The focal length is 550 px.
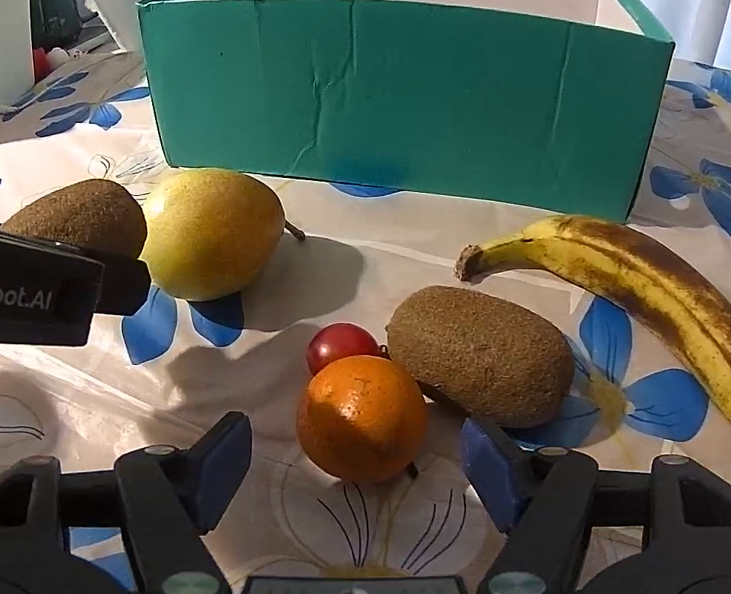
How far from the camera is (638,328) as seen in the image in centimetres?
23.4

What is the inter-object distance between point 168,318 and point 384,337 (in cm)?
9.8

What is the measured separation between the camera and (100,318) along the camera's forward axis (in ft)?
0.782

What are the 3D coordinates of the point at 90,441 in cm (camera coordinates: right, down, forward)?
(-10.7, 5.7, 19.2)

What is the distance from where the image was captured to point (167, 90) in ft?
0.952

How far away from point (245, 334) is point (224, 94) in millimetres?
140

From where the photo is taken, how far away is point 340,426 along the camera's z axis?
0.541 ft

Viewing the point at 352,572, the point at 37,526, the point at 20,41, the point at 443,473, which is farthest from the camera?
the point at 20,41

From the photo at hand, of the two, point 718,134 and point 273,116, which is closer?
point 273,116

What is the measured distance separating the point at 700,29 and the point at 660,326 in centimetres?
48.1

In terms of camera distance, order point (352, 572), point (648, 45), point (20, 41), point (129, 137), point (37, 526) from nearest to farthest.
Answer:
point (37, 526) < point (352, 572) < point (648, 45) < point (129, 137) < point (20, 41)

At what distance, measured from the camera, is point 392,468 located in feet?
0.552

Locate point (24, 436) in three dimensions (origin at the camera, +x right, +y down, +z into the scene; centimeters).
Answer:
(-14.0, 5.8, 19.2)

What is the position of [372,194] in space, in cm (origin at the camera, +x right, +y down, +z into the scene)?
(0.4, -5.6, 30.0)

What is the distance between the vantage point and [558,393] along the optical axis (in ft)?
0.589

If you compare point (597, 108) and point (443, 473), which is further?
point (597, 108)

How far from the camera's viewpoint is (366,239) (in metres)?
0.274

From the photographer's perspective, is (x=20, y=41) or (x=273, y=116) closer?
(x=273, y=116)

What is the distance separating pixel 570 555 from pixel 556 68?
23.5 cm

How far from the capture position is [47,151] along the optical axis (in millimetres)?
361

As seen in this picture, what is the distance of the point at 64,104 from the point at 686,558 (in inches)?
20.74

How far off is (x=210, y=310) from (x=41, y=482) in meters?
0.171

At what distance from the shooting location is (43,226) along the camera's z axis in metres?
0.150
